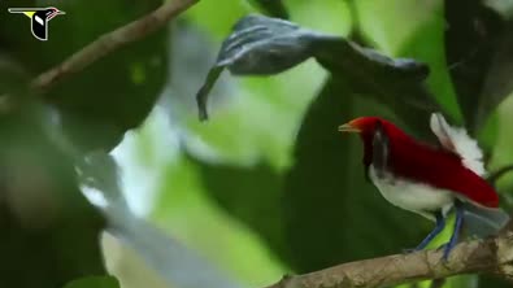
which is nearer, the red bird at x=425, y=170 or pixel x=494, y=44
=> red bird at x=425, y=170
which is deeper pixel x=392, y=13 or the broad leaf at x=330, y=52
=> pixel x=392, y=13
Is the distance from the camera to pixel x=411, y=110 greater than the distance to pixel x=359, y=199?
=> no
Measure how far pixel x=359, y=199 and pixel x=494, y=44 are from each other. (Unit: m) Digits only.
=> 0.27
